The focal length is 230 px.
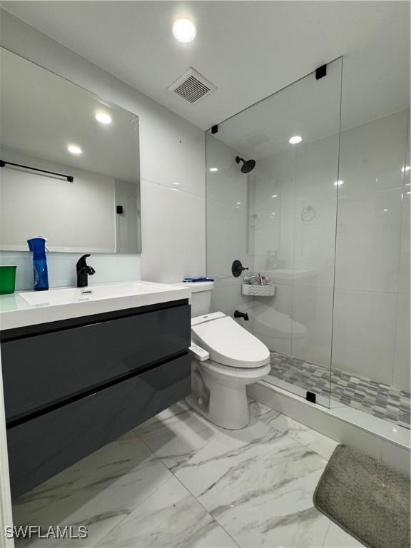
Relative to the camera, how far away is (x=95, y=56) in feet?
3.92

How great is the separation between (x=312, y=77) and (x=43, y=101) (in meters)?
1.47

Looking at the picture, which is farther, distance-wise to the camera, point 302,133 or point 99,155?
point 302,133

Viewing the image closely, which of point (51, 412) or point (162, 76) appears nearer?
point (51, 412)

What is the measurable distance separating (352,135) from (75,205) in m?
2.04

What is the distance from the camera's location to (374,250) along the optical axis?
173 cm

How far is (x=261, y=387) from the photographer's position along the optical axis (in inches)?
62.7

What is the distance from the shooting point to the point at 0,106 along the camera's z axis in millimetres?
987

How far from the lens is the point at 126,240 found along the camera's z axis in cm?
140

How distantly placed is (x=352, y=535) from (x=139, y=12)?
2.26 meters

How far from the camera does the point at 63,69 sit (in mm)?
1143

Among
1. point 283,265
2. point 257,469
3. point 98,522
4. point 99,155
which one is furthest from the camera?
point 283,265

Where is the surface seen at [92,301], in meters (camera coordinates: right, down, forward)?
(-0.38, 0.09, 0.76)

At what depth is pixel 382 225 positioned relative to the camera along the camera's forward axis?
169 cm

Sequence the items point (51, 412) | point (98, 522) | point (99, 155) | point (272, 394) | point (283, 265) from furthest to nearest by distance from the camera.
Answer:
1. point (283, 265)
2. point (272, 394)
3. point (99, 155)
4. point (98, 522)
5. point (51, 412)

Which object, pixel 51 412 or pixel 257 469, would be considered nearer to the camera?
pixel 51 412

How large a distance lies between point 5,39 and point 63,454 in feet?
5.44

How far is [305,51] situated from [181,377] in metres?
1.76

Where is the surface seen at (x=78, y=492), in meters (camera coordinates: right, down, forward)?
(-0.54, 0.92, 0.96)

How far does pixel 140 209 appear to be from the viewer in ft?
4.77

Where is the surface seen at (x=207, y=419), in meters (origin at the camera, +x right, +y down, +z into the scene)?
(0.01, 0.90, 1.41)

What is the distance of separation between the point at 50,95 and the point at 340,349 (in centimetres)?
250

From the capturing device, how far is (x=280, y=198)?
2010mm
